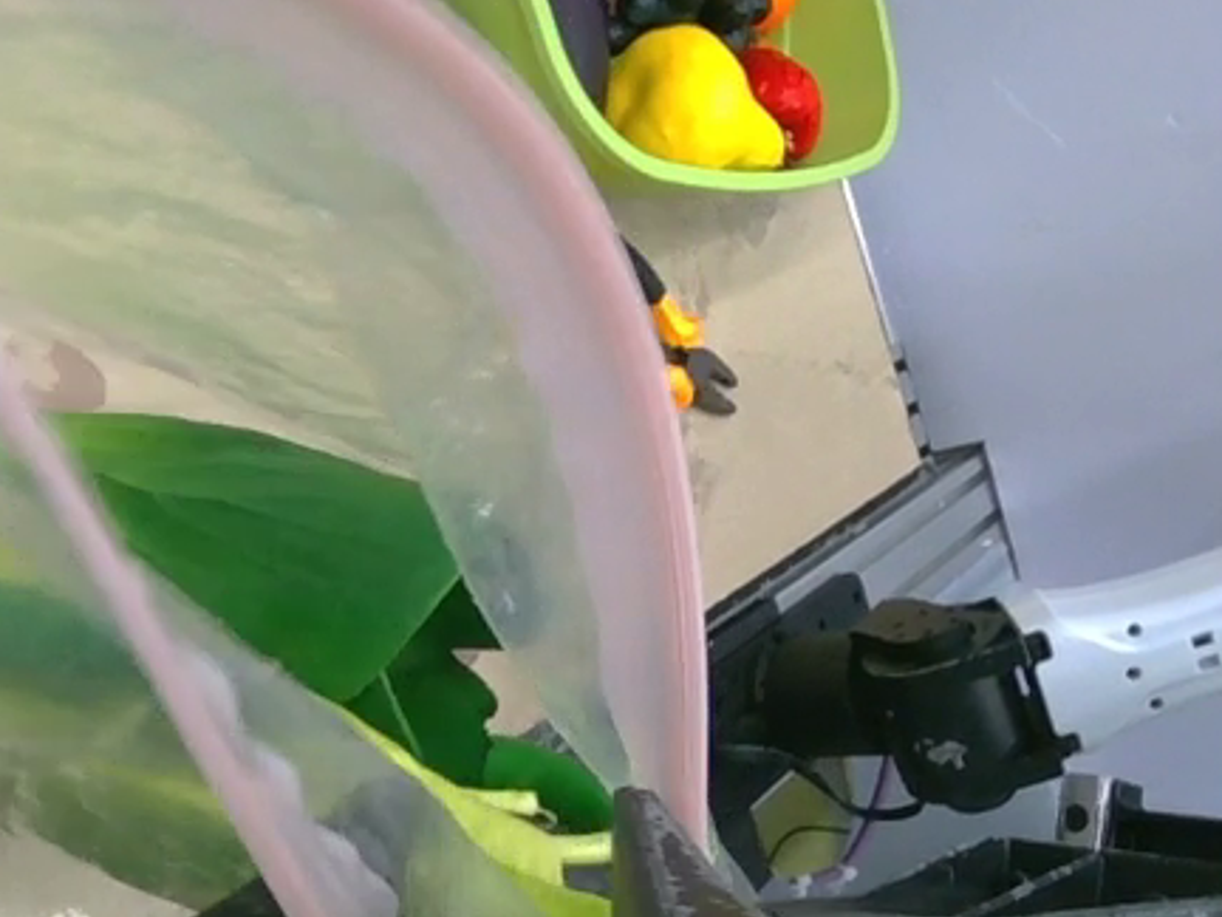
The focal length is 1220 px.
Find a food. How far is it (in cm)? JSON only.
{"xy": [784, 91], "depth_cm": 61.0}
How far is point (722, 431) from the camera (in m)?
0.641
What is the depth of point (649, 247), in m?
0.610
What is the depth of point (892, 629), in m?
0.554
